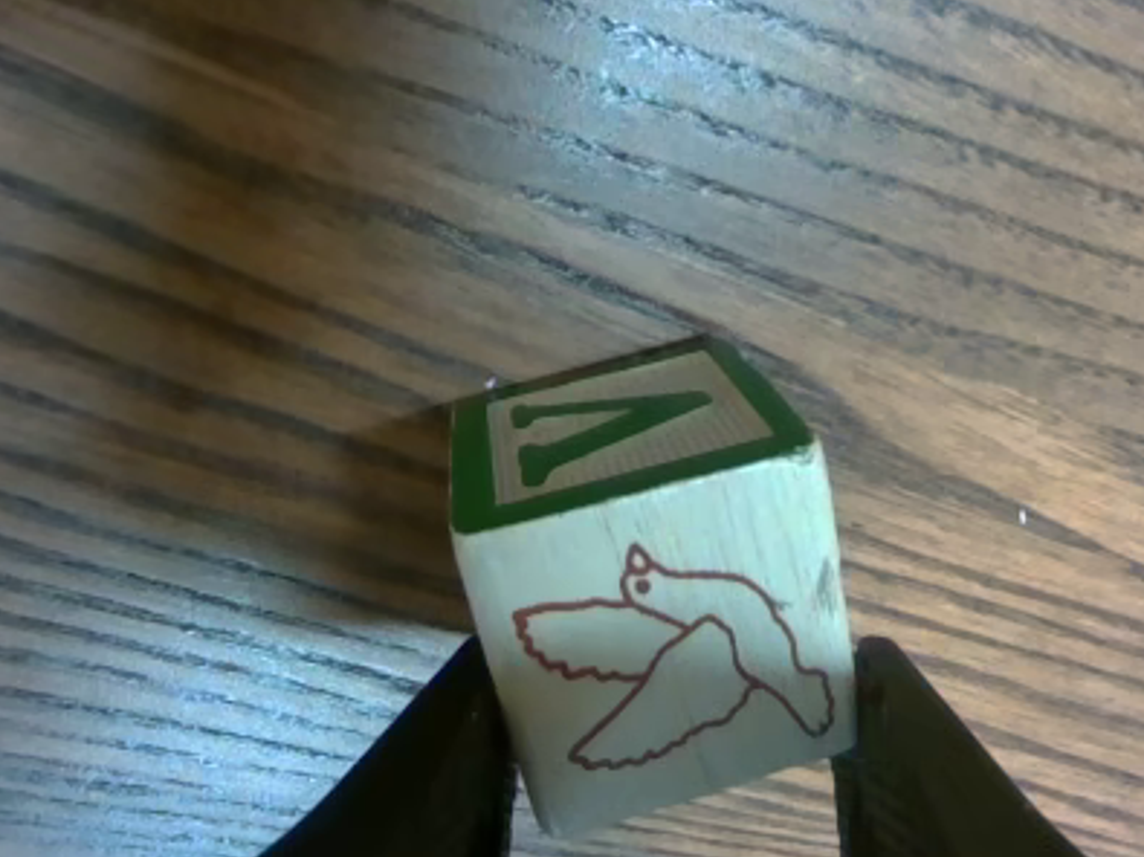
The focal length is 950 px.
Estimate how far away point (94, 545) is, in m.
0.092
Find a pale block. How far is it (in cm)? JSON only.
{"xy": [644, 502], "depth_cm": 7.5}
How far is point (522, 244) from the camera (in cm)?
9.5
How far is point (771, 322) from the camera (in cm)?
10.5
